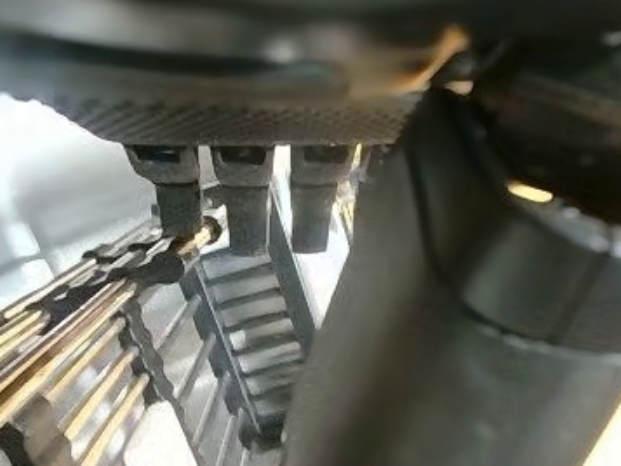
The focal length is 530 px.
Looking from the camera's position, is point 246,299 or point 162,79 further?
point 246,299

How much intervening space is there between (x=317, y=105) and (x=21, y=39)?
33 millimetres

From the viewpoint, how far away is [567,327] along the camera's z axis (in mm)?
51

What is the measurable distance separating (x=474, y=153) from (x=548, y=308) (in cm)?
1.6

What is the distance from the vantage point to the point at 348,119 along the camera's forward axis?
0.249 feet

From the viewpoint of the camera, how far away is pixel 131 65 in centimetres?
5.8

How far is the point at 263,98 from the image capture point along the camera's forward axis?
67 millimetres

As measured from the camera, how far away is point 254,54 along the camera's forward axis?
0.186ft

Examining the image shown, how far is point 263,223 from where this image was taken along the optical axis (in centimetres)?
17.2

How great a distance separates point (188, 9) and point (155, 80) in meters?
0.01

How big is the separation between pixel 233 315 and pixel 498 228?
40.3 cm

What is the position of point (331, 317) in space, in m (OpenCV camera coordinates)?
(0.003, 0.011, 0.068)

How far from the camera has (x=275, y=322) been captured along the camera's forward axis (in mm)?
441

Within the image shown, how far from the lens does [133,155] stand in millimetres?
124

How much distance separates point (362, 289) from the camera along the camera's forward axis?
2.44 inches

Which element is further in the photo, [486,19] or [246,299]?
[246,299]

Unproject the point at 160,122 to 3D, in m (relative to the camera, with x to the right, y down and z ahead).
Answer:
(-0.022, -0.016, 0.079)

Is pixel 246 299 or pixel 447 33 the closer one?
pixel 447 33

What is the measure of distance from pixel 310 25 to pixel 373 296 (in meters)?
0.03

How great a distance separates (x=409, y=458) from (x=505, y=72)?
1.70 inches

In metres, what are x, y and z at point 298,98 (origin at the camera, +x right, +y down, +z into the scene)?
(-0.002, -0.016, 0.067)
